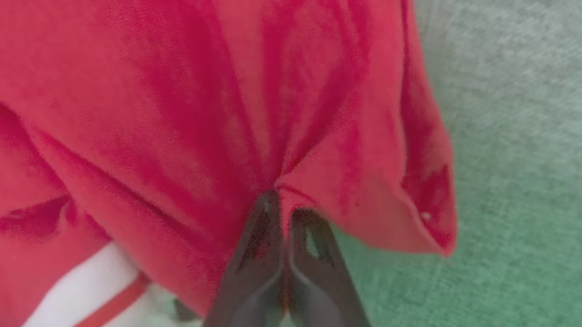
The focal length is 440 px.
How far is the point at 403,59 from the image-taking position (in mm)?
79

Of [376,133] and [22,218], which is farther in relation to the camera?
[22,218]

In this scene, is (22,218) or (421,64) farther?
(22,218)

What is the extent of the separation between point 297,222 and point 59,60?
6.1 cm

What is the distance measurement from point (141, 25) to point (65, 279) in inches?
2.48

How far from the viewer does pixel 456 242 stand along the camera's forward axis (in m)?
0.095

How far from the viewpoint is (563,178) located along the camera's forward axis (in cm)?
8.7

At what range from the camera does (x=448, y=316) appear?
3.96 inches

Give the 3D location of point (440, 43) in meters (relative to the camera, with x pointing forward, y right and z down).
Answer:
(0.083, 0.028, -0.023)

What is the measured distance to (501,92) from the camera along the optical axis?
0.084 meters

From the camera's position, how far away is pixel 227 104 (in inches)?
3.53

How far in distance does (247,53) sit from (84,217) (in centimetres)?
5.5

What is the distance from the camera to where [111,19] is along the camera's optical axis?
87 mm

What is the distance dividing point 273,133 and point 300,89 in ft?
0.036

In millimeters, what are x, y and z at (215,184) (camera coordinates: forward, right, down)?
(95, -16, 4)

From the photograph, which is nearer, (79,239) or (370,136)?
(370,136)

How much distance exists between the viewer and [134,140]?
9.3cm

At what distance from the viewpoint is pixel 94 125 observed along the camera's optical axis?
9.3cm

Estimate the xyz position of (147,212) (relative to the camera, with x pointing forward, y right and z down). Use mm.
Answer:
(97, -32, 11)

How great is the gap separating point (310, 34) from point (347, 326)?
0.165ft

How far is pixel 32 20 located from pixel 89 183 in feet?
0.123
